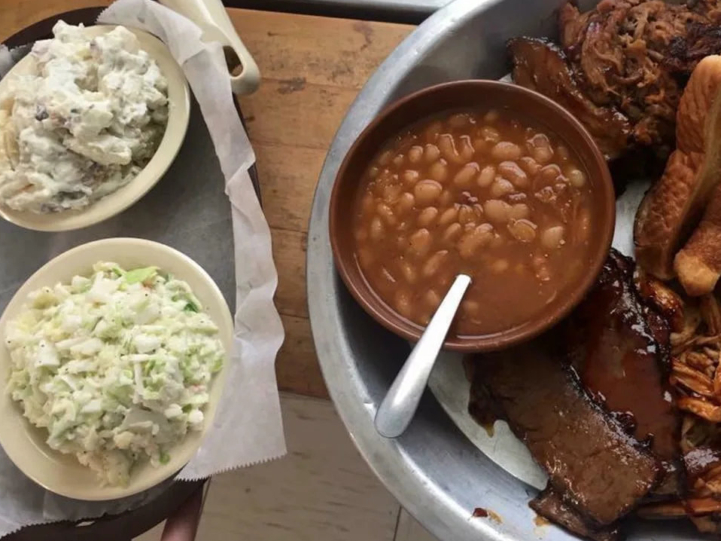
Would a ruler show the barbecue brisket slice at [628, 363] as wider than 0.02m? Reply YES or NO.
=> YES
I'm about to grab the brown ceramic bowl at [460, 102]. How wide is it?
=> around 0.125m
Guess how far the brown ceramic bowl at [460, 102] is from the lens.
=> around 0.516m
